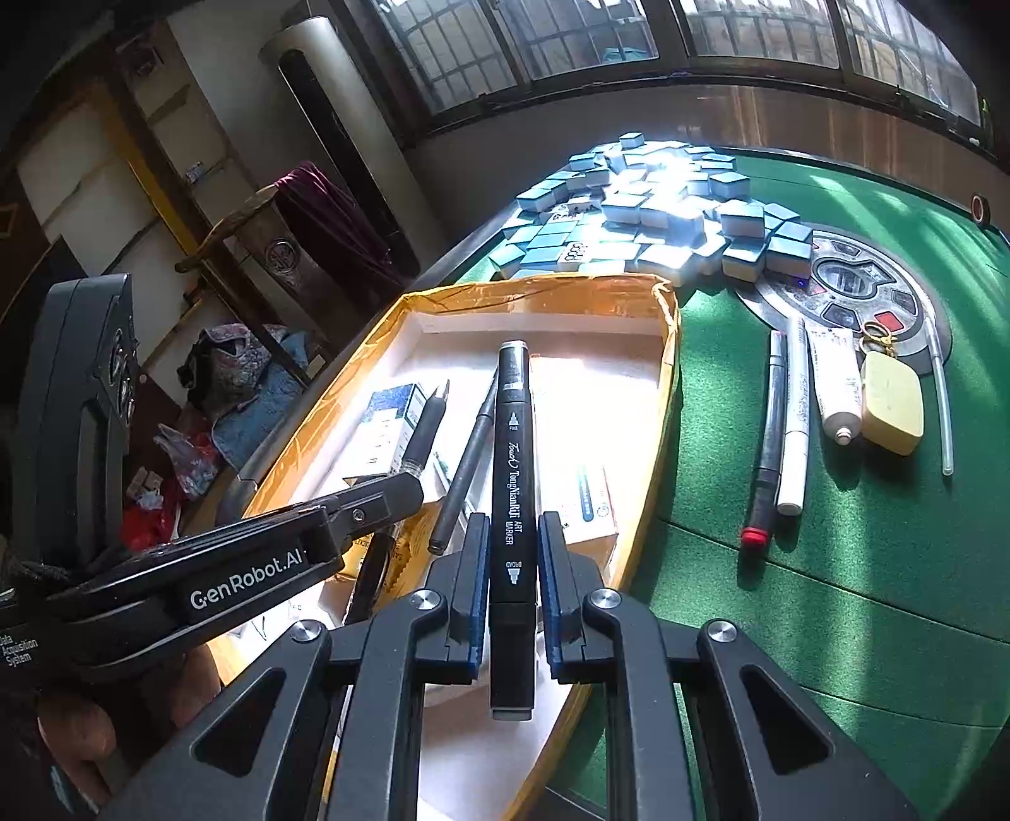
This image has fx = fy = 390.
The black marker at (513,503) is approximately 1.3 cm in width.
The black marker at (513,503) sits 11.8 cm from the camera.
